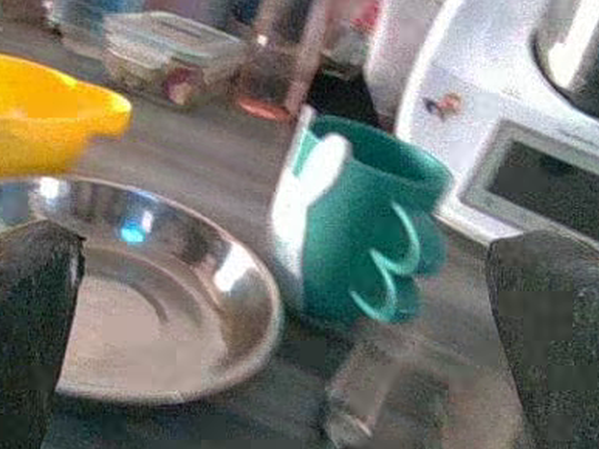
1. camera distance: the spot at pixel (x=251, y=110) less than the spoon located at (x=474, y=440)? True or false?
False.
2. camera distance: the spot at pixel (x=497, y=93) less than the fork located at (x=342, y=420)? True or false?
False.
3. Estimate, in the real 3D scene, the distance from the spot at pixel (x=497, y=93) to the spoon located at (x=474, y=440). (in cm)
Estimated: 33.8 centimetres.
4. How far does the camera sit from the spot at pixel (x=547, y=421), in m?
Close to 0.088 metres.
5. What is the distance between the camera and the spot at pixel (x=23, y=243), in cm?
The spot at pixel (x=23, y=243) sits about 8.2 centimetres away.
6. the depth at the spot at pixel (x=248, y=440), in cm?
That's 24.1 centimetres.
